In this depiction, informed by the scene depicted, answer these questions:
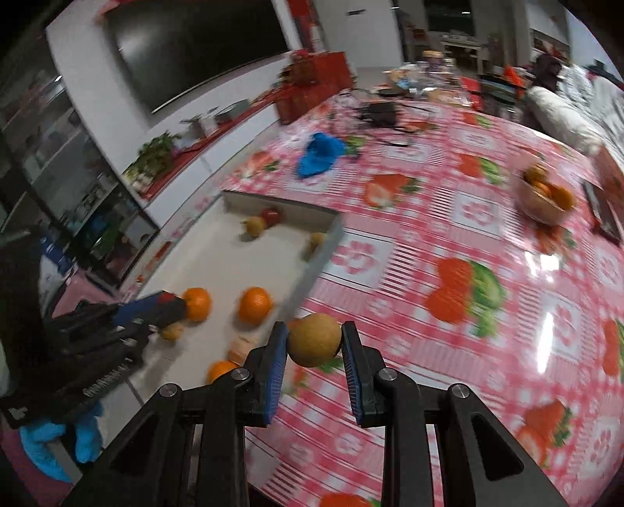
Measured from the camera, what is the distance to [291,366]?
20.3 cm

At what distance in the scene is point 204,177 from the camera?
5.058ft

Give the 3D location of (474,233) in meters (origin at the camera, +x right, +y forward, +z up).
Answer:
(0.187, 0.235, 0.038)

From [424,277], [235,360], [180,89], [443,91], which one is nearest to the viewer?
[235,360]

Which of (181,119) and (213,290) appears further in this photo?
(181,119)

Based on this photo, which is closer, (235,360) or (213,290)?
(235,360)

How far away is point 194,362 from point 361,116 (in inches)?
19.63

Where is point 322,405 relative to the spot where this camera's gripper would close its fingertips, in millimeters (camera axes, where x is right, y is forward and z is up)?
(6, 47, -78)

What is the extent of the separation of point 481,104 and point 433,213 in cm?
82.3

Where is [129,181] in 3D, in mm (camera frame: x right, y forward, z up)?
(-1203, 1157, 552)

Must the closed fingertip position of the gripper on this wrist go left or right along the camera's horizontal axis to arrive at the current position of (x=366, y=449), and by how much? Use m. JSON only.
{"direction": "right", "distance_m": 0.039}

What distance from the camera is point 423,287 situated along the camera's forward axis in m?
0.216

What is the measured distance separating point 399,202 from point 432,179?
0.250ft

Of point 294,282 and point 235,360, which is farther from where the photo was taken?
point 294,282

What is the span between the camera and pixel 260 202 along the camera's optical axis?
1.028 feet

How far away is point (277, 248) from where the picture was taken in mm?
287

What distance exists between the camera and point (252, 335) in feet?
0.743

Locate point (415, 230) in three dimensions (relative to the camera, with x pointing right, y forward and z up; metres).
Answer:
(0.116, 0.258, 0.042)

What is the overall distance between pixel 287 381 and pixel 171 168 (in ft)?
5.663

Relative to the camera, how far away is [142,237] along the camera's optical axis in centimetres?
126.6

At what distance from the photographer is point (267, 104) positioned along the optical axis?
1.793 metres

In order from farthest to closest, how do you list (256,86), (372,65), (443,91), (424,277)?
(372,65)
(256,86)
(443,91)
(424,277)

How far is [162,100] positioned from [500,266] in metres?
1.956

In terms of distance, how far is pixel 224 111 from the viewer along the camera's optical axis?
161.6 centimetres

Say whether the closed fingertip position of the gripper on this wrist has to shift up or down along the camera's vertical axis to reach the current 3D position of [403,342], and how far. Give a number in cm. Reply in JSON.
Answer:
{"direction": "down", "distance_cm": 2.9}

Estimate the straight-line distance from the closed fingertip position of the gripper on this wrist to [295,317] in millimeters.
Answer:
102

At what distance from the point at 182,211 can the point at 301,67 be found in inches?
70.44
